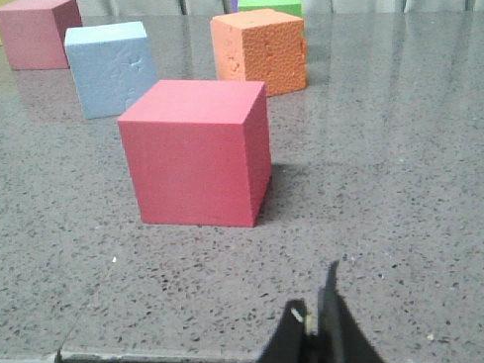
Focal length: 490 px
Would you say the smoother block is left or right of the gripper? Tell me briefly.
left

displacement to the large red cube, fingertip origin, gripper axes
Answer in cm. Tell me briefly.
Move the gripper 5.6 cm left, 1.0 cm up and 13.4 cm forward.

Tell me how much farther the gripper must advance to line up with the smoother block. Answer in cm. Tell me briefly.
Around 29.9 cm to go.

